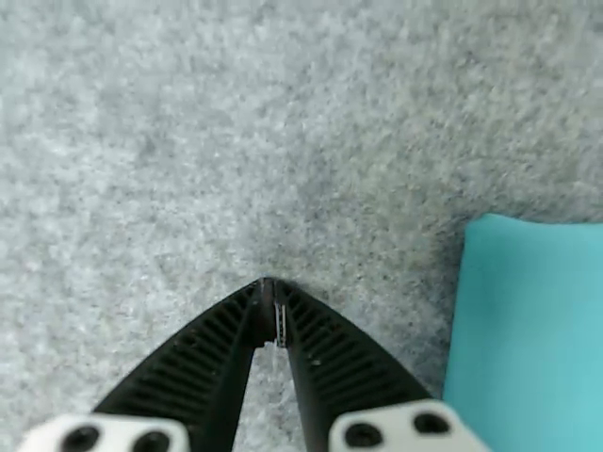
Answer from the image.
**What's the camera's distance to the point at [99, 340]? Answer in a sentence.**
The camera sees the point at [99, 340] at a depth of 0.128 metres.

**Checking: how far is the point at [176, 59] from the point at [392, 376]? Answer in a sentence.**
Measured in 3D, the distance from the point at [176, 59] to the point at [392, 376] is 0.087 metres.

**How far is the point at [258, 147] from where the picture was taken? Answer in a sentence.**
Relative to the camera, the point at [258, 147] sits at a depth of 0.111 metres.

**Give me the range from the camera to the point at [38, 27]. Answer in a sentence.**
The point at [38, 27] sits 0.101 metres from the camera.

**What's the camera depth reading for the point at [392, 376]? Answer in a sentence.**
The camera sees the point at [392, 376] at a depth of 0.088 metres.

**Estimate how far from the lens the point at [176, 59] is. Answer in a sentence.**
The point at [176, 59] lies at roughly 0.104 metres from the camera.

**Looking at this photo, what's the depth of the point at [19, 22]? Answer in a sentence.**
The point at [19, 22] appears at a camera distance of 0.101 metres.

